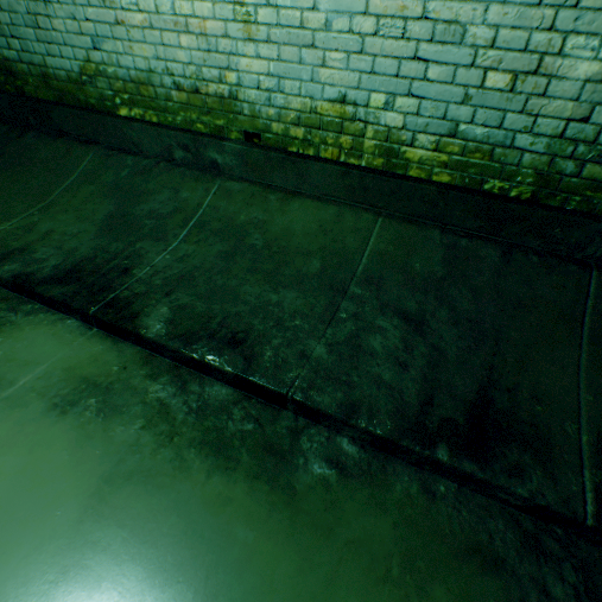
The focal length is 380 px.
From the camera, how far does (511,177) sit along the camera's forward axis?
2.12 metres

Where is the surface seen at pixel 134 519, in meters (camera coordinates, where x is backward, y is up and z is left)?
(-1.51, -0.81, 0.62)

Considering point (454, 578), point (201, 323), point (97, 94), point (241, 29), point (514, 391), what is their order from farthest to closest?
1. point (97, 94)
2. point (241, 29)
3. point (201, 323)
4. point (514, 391)
5. point (454, 578)

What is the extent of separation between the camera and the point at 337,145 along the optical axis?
2507mm

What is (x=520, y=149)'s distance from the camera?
2021 millimetres

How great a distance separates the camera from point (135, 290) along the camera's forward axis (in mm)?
2347

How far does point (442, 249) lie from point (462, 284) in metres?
0.25

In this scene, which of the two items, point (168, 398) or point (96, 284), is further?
point (96, 284)

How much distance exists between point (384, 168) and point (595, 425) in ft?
5.97

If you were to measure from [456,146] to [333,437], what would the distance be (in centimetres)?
178

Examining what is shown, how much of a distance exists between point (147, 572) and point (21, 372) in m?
1.24

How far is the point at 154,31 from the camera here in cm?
265

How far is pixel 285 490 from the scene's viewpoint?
1.58 meters

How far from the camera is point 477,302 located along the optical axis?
2.08 metres

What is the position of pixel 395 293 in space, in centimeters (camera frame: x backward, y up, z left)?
(-219, 5, -56)

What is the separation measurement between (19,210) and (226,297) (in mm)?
1954

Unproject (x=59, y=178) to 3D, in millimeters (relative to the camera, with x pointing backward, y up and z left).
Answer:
(-3211, 1009, 1958)

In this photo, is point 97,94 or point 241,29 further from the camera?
point 97,94

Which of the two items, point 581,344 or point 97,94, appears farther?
point 97,94

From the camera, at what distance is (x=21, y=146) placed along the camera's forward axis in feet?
11.5

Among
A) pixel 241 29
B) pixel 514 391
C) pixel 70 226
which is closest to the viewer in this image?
pixel 514 391

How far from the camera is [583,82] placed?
1735 millimetres

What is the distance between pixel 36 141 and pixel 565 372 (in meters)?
4.39
